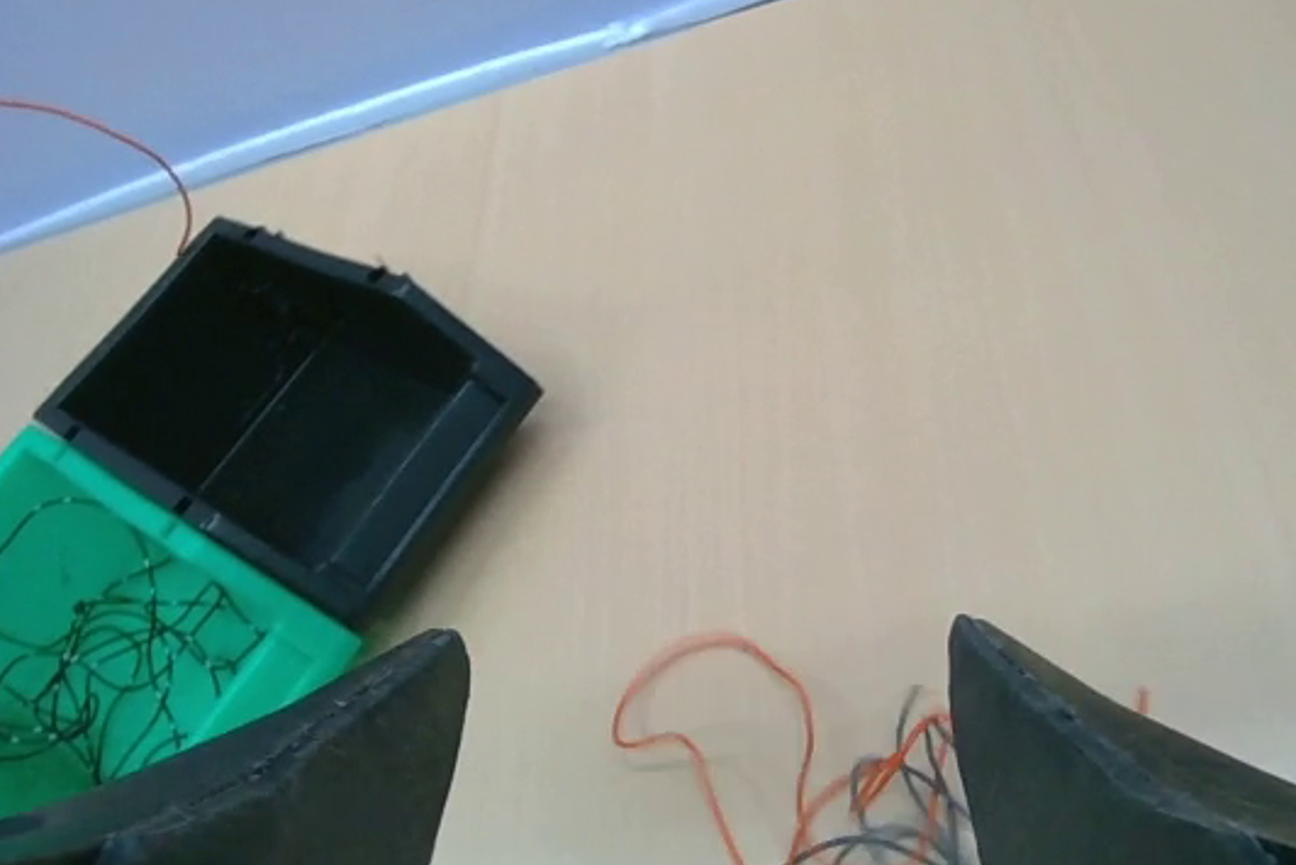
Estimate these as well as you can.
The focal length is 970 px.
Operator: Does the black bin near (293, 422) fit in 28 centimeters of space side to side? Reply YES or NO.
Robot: YES.
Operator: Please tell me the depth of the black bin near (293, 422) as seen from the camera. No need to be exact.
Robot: 47 centimeters.
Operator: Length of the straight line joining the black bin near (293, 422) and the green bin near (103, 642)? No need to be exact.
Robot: It's about 13 centimeters.
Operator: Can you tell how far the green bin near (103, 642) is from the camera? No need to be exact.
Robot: I'd estimate 42 centimeters.
